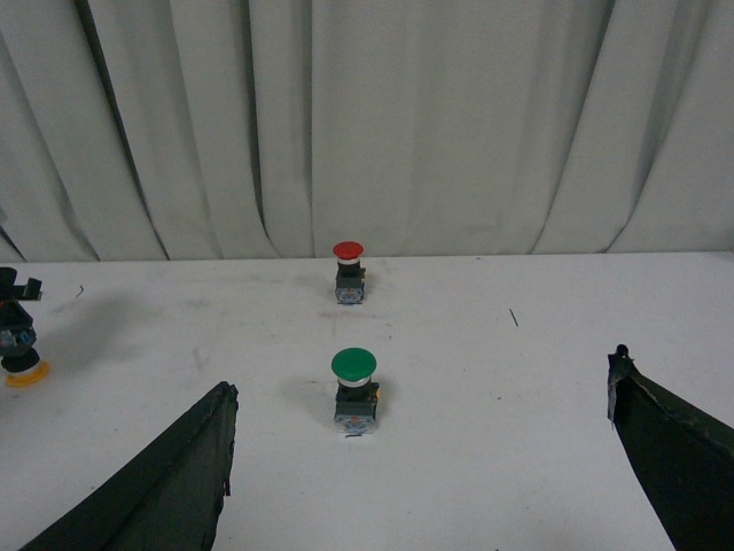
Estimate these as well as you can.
Relative to the camera, the spot at pixel <664, 134> is deeper than the spot at pixel <165, 385> by 10.7cm.
The segment joining the spot at pixel <165, 385> and the spot at pixel <657, 87> has a length of 67.0cm.
Going straight from the spot at pixel <226, 219> to the spot at pixel <664, 134> covers 59.5cm.
The spot at pixel <657, 87> is at a depth of 55.6cm.
A straight line from the spot at pixel <541, 300> to the spot at pixel <313, 163> would be 34.8cm long.
The camera sees the spot at pixel <226, 219> at a depth of 64.8cm.
The distance between the lens and the spot at pixel <541, 300> is 59.7cm.
Looking through the camera, the spot at pixel <168, 114> is about 56.6cm away.
